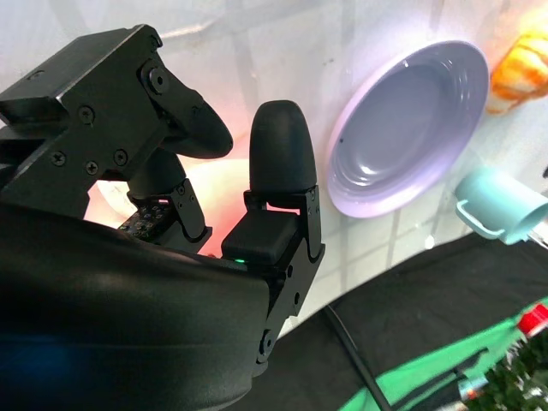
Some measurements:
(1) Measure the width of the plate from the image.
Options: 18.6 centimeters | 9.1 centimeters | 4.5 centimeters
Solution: 18.6 centimeters
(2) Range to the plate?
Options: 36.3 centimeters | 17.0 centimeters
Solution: 36.3 centimeters
